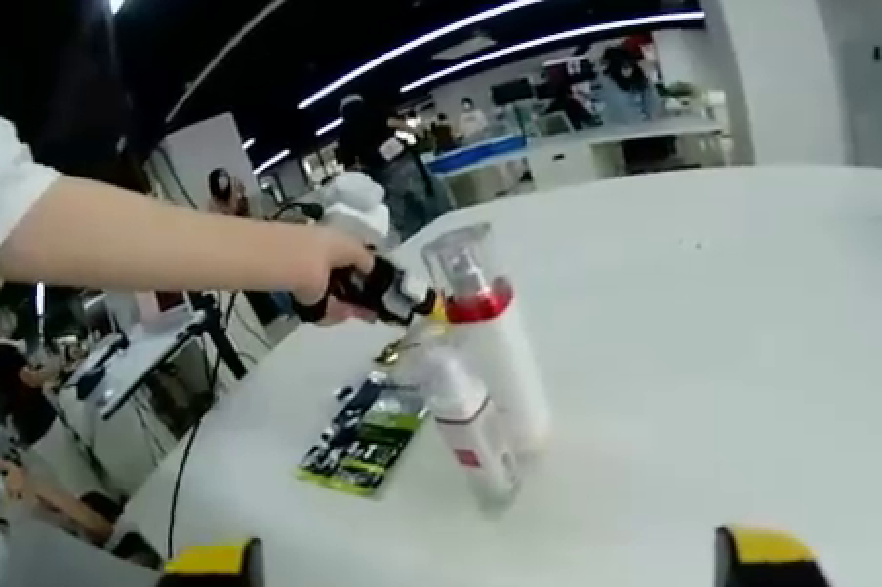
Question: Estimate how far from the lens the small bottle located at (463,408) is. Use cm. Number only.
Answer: 22.1

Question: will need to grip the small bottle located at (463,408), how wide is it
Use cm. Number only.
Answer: 3.5

